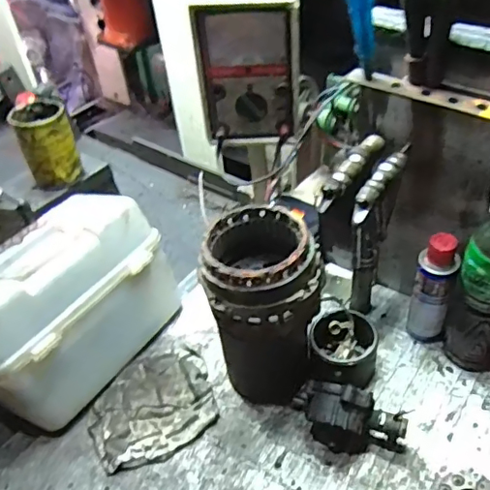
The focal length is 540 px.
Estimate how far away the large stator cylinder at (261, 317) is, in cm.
66.5
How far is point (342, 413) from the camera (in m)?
0.619
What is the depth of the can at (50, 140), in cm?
83.6
